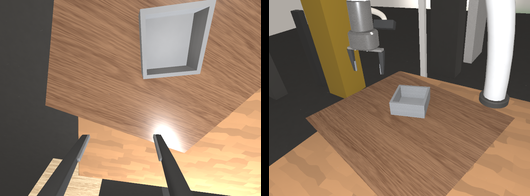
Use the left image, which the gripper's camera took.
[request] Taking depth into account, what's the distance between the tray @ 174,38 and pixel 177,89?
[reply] 11.8 cm
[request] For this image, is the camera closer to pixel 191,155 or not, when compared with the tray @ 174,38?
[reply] No
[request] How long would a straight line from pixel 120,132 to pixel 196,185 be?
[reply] 50.4 cm
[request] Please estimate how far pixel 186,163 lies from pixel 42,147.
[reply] 188.4 cm
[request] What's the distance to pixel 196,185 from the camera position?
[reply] 51.6 cm
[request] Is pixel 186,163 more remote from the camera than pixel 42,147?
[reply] No
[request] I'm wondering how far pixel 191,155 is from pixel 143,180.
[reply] 26.3 cm
